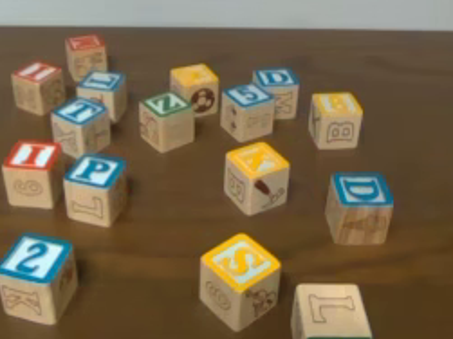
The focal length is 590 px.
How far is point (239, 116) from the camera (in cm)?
41.9
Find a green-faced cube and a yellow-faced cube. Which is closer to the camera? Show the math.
Green-faced cube: pixel (165, 110), depth ≈ 41.1 cm
Yellow-faced cube: pixel (237, 265), depth ≈ 28.1 cm
Comparison: 28.1 < 41.1
Answer: yellow-faced cube
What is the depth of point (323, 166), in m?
0.402
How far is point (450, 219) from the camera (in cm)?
35.5
